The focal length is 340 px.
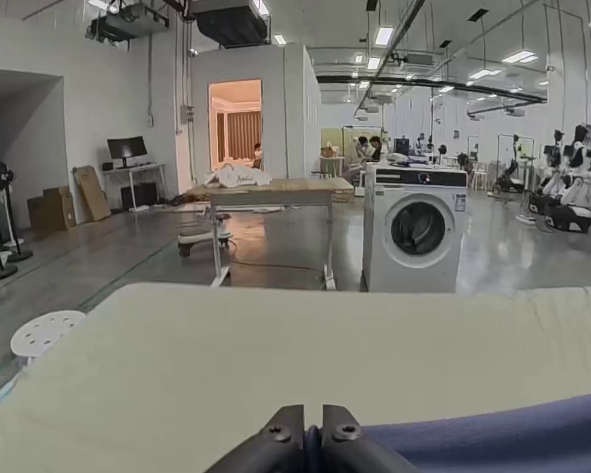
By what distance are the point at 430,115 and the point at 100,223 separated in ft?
23.521

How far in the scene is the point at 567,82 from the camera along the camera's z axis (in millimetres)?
4867

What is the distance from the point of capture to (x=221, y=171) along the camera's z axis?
2.034 meters

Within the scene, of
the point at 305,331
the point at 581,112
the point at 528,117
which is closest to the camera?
the point at 305,331

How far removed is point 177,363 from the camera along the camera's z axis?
0.596 metres

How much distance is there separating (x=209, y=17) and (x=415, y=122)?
5.040 m

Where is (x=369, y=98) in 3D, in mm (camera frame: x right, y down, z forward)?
(1702, -3270, 7541)

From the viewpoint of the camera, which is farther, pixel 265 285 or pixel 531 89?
pixel 531 89

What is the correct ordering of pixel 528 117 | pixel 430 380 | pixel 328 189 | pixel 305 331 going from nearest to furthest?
1. pixel 430 380
2. pixel 305 331
3. pixel 328 189
4. pixel 528 117

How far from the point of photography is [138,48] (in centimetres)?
558.1

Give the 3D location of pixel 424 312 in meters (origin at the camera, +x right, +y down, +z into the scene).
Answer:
(0.320, 0.186, 0.789)

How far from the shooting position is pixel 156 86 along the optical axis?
19.061 ft

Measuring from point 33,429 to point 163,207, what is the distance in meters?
5.555

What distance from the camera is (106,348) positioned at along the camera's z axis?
0.627 m

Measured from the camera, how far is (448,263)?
79.03 inches

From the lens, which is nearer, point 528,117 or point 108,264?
point 108,264

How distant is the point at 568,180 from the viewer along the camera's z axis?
3.908 metres

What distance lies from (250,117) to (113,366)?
697.6cm

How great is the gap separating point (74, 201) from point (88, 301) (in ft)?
10.479

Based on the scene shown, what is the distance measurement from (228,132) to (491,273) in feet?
19.996

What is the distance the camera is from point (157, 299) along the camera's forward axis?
867 millimetres

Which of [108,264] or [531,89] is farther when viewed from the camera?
[531,89]

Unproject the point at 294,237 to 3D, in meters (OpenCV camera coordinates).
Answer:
(-0.010, 0.009, 3.651)
